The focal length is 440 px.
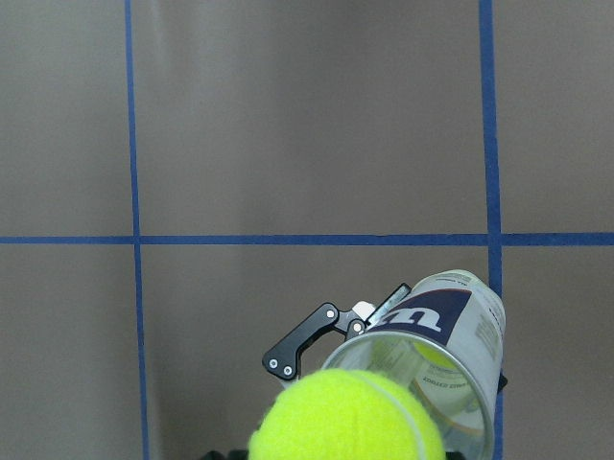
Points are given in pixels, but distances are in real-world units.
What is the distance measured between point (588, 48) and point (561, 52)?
1.7 cm

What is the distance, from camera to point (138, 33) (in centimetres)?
52.0

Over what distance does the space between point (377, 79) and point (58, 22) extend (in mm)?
456

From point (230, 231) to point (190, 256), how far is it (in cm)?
6.3

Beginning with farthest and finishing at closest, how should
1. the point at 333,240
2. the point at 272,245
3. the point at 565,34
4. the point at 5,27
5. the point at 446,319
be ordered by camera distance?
the point at 5,27 > the point at 272,245 > the point at 333,240 > the point at 565,34 > the point at 446,319

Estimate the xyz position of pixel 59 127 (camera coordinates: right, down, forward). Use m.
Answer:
(-0.332, -0.135, 0.591)

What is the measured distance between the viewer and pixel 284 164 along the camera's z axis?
1.449 feet

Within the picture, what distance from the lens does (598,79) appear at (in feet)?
1.06

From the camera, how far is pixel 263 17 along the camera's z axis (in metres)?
0.44

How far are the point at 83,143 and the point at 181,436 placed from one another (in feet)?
1.26

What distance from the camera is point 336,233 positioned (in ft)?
1.38

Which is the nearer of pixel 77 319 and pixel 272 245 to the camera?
pixel 272 245

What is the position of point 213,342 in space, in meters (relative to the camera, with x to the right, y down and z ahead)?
(-0.104, 0.127, 0.491)

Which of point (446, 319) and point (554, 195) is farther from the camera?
point (554, 195)

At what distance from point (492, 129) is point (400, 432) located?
0.974ft

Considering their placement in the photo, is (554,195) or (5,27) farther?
(5,27)

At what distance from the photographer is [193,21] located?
48.4cm

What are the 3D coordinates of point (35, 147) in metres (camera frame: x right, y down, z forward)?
(-0.377, -0.113, 0.614)

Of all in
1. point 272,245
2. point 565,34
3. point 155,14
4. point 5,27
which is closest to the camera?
point 565,34

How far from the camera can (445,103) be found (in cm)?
37.1

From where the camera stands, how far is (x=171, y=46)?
49.9 cm

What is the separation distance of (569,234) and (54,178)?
0.61m

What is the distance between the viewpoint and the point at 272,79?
44.3 cm
